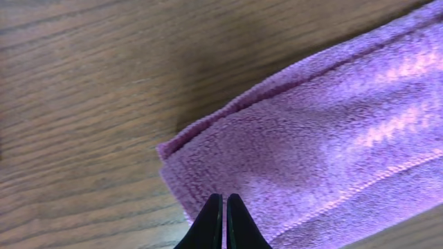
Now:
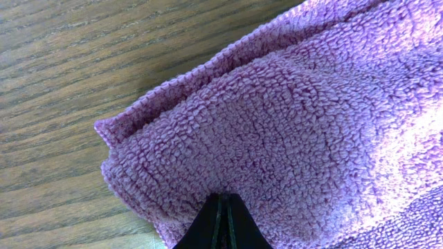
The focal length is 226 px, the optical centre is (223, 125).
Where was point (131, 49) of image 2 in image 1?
[172, 97]
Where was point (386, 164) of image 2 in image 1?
[336, 167]
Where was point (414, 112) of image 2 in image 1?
[351, 136]
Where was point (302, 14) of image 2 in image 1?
[282, 77]
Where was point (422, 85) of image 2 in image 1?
[355, 119]
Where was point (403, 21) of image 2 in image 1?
[342, 83]
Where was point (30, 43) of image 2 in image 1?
[106, 94]
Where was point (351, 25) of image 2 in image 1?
[312, 85]
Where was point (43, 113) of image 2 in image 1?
[112, 139]
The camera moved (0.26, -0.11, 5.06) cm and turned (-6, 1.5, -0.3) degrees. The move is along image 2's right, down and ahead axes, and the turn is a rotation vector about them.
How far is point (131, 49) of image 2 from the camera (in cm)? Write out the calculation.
In image 1: (172, 97)
Lens distortion: small
With the camera's turn undone = (172, 97) rotated by (6, -1.5, 0.3) degrees = (165, 72)
Parallax in x = 165 - 131 = 34 px
Pixels from centre = 165 - 223 = -58 px
Depth = (focal length * move right - pixels from centre * move ahead) / parallax = (226 * 0.26 - (-58) * 5.06) / 34 = (58.76 - (-293.48)) / 34 = 352.24 / 34 = 10.4 cm
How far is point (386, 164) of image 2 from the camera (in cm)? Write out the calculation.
In image 1: (336, 167)
Lens distortion: small
With the camera's turn undone = (336, 167) rotated by (6, -1.5, 0.3) degrees = (327, 143)
Parallax in x = 327 - 386 = -59 px
Pixels from centre = 327 - 223 = 104 px
Depth = (focal length * move right - pixels from centre * move ahead) / parallax = (226 * 0.26 - 104 * 5.06) / (-59) = (58.76 - 526.24) / (-59) = -467.48 / (-59) = 7.9 cm
